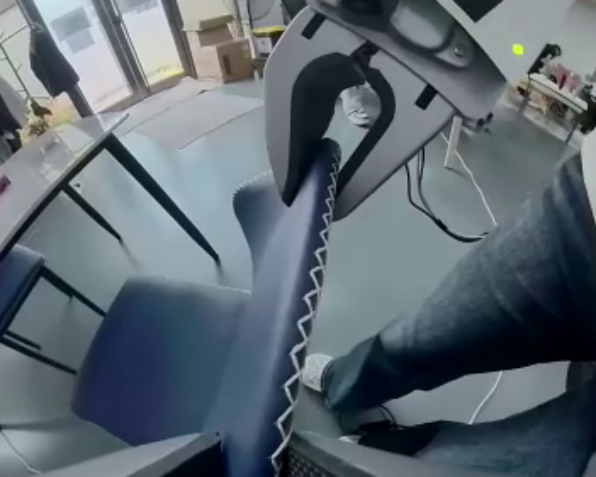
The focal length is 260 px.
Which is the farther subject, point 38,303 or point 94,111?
point 94,111

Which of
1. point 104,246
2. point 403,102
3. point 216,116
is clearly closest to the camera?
point 403,102

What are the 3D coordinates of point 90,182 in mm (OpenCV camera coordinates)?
(-1695, -579, 1785)

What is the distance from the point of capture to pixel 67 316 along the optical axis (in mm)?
940

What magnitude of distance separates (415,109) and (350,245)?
44.52 inches

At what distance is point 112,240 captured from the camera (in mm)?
1301

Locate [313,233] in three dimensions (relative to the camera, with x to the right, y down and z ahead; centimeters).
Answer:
(0.8, -0.3, 14.2)

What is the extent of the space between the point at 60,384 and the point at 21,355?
413mm

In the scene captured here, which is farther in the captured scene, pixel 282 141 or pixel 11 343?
pixel 11 343

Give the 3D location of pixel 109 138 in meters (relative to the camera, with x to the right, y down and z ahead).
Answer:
(-0.490, -0.305, 0.592)

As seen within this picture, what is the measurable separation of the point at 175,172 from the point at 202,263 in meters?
0.908

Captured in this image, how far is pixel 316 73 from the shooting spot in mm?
148

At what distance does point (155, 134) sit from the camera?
2.195 m

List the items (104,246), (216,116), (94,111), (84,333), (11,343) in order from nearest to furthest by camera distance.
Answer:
(11,343) → (84,333) → (104,246) → (216,116) → (94,111)

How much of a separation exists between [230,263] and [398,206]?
0.950 m

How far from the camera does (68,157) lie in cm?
45.0

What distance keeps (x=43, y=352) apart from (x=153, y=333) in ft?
3.367

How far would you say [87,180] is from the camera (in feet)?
5.937

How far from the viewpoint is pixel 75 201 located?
95.4cm

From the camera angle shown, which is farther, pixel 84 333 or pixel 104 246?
pixel 104 246

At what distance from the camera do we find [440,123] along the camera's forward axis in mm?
138

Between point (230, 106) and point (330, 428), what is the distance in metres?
2.722

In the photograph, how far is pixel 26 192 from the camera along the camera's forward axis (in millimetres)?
378
